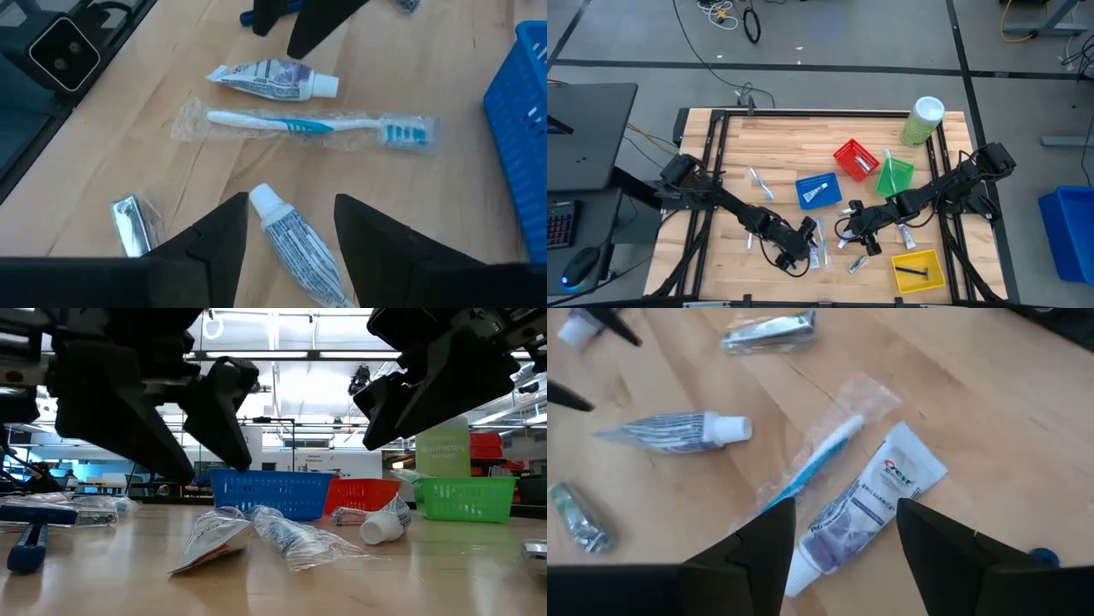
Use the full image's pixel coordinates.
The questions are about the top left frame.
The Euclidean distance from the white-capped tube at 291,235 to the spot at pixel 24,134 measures 22.6 cm.
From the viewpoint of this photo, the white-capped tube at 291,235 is 15.6 cm away.
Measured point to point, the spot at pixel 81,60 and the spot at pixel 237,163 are 15.4 cm apart.
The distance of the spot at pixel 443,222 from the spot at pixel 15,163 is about 30.6 cm.
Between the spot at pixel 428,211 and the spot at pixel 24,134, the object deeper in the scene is the spot at pixel 24,134.
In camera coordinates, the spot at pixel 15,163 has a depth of 20.8 cm.
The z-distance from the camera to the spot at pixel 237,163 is 19.7 cm.
